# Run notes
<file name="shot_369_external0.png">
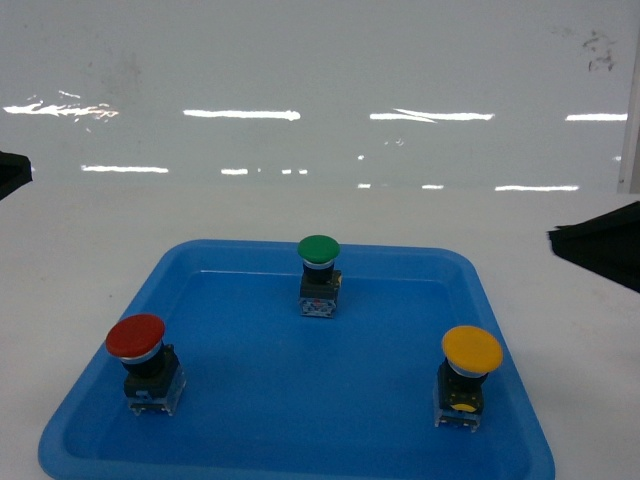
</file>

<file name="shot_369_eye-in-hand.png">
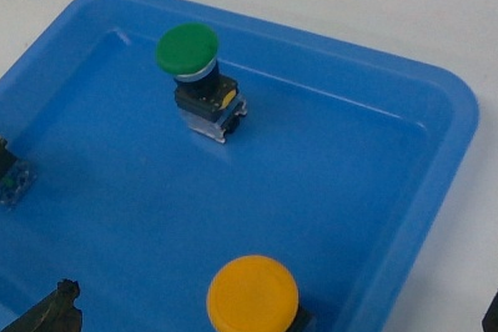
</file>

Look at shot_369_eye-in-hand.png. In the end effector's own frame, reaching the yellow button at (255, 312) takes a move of 0.3 cm left, 7.6 cm down and 7.8 cm forward.
